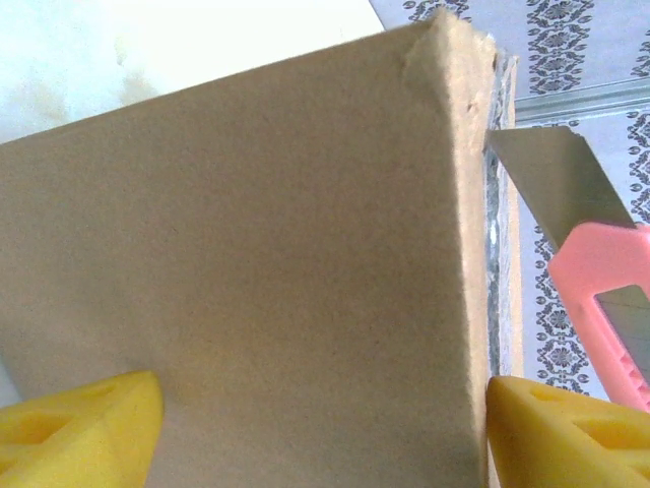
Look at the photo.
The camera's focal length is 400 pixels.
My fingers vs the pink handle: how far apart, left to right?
right 0.066 metres
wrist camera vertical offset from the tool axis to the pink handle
up 0.029 metres
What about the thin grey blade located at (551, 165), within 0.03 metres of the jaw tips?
no
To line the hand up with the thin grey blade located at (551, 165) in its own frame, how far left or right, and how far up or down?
right 0.055 metres, up 0.048 metres
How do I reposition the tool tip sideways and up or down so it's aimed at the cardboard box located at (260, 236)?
left 0.011 metres, up 0.041 metres
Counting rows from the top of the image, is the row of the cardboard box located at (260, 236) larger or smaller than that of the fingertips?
smaller
